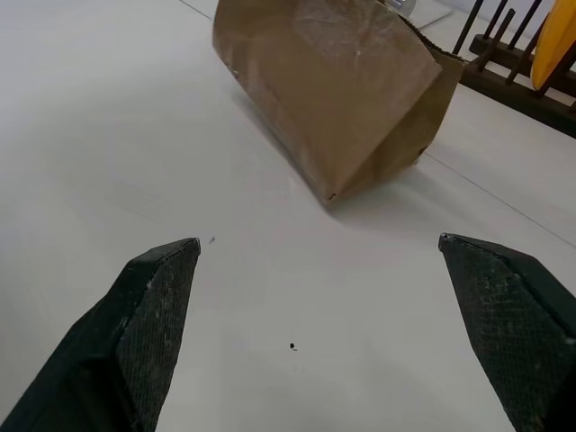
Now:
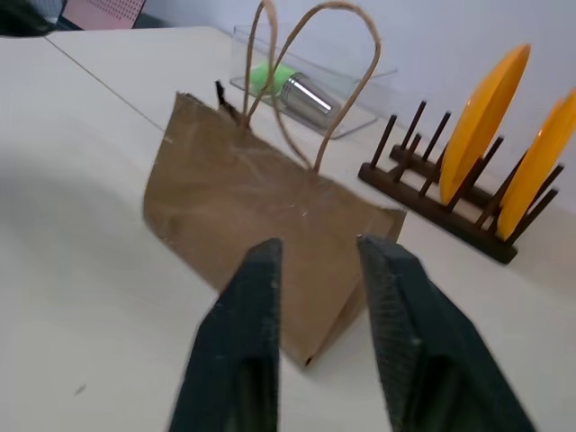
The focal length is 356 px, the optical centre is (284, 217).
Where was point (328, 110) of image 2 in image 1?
[403, 0]
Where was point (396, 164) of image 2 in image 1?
[477, 55]
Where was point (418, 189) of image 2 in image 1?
[505, 76]
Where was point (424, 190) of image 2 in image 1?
[511, 77]
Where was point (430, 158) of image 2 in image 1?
[518, 46]
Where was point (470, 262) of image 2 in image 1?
[562, 147]
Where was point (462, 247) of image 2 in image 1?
[553, 132]
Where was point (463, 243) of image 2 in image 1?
[555, 129]
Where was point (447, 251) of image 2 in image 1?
[537, 137]
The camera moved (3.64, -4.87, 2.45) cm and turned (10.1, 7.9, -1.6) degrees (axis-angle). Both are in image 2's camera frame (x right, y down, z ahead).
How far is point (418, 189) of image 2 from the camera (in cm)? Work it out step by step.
Match in image 1: (505, 76)
Lens distortion: small
Corrected for the turn = (505, 76) rotated by (-10.1, -7.9, 1.6) degrees = (436, 156)
Parallax in y = 156 − 189 = -33 px
Pixels from centre = 156 − 217 = -61 px
Depth = (focal length × move down − pixels from centre × move ahead) / parallax = (356 × (-4.87) − (-61) × 2.45) / (-33) = (-1733.72 − (-149.45)) / (-33) = -1584.27 / (-33) = 48.0 cm
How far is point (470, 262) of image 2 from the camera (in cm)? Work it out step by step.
Match in image 1: (562, 147)
Lens distortion: small
Corrected for the turn = (562, 147) rotated by (-10.1, -7.9, 1.6) degrees = (487, 220)
Parallax in y = 220 − 262 = -42 px
Pixels from centre = 220 − 217 = 3 px
Depth = (focal length × move down − pixels from centre × move ahead) / parallax = (356 × (-4.87) − 3 × 2.45) / (-42) = (-1733.72 − 7.35) / (-42) = -1741.07 / (-42) = 41.5 cm
